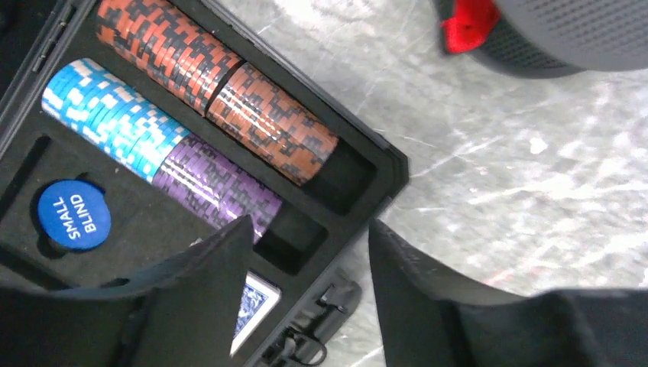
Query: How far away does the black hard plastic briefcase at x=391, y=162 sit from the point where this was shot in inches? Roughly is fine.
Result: roughly 8 inches
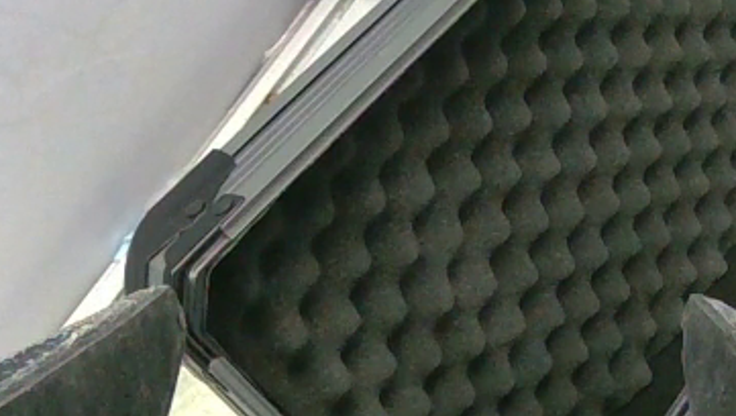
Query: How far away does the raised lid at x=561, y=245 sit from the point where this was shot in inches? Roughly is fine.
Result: roughly 13 inches
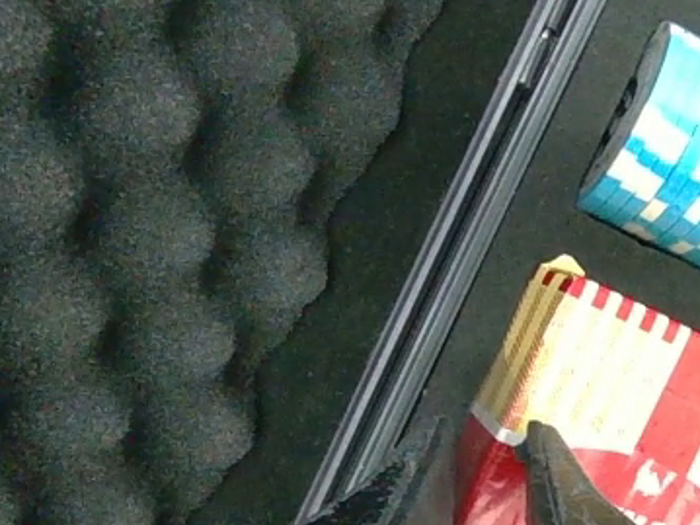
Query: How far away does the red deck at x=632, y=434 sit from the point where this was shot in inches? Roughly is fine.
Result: roughly 6 inches
